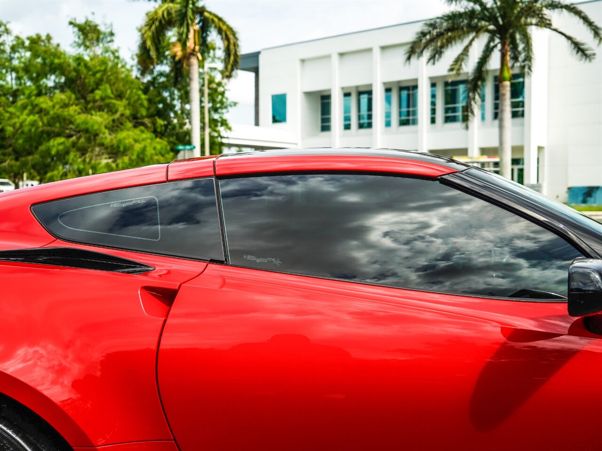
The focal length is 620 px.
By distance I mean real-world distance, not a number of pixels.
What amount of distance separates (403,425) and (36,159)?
25.7 metres

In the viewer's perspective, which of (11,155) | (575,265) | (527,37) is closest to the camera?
(575,265)

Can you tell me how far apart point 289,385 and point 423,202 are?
707 mm

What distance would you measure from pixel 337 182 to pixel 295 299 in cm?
44

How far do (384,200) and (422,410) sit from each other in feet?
2.15

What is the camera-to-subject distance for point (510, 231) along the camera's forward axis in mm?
1844

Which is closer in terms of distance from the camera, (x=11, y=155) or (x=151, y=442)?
(x=151, y=442)

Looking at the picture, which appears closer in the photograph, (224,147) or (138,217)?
(138,217)

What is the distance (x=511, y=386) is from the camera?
159 cm

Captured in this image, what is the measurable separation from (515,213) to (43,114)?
2438cm

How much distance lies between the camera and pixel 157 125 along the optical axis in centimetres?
2688

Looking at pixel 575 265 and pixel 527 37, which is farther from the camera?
pixel 527 37

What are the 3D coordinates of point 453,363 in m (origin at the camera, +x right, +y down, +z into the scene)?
(0.40, 0.36, 1.61)

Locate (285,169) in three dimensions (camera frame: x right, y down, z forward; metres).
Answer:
(-0.05, -0.18, 2.01)

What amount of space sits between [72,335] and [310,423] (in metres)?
0.71

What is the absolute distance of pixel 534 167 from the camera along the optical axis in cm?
4106

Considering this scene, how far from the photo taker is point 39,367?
1717 millimetres

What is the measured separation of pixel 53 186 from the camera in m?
2.15

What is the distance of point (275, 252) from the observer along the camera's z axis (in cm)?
190

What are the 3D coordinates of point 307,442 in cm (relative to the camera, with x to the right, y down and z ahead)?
(2, 58, 164)

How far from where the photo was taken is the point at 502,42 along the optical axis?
22.4 m

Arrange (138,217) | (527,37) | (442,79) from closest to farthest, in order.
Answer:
1. (138,217)
2. (527,37)
3. (442,79)

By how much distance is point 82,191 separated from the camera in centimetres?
208
